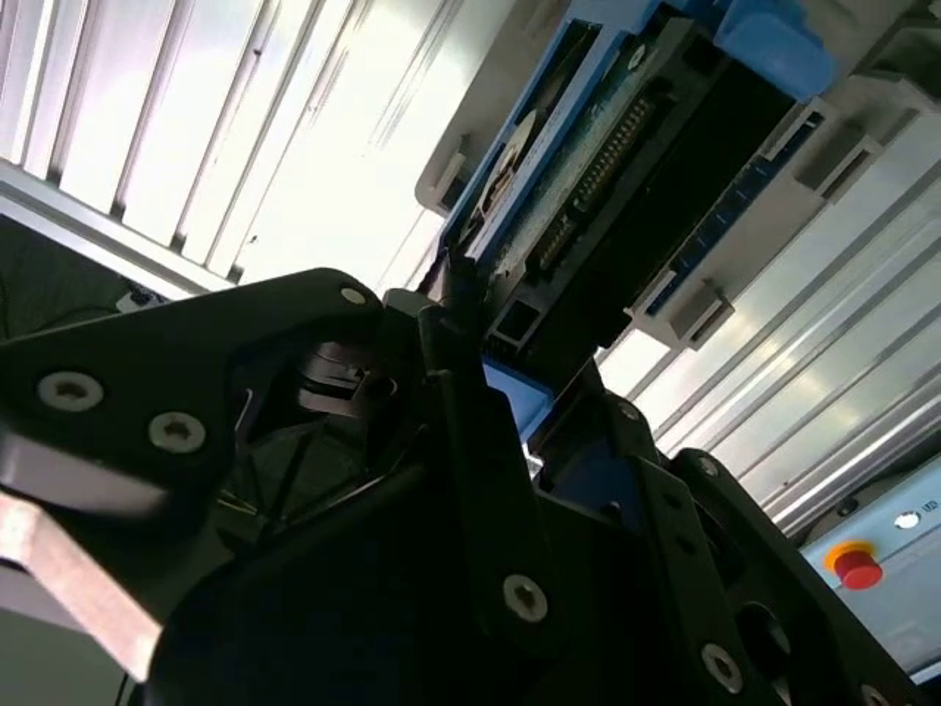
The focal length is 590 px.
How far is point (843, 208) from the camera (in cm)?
34.7
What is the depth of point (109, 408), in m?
0.066
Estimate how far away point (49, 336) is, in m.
0.071
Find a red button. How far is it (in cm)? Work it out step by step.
Pixel: (857, 569)
Opposite edges: (847, 552), (869, 587)
Size in the image = √((869 − 847)² + (587 − 552)²) = 41 px
True size ≈ 2.9 cm
Depth = focal length × true size / size in the image = 590 × 2.9 / 41 = 41.7 cm
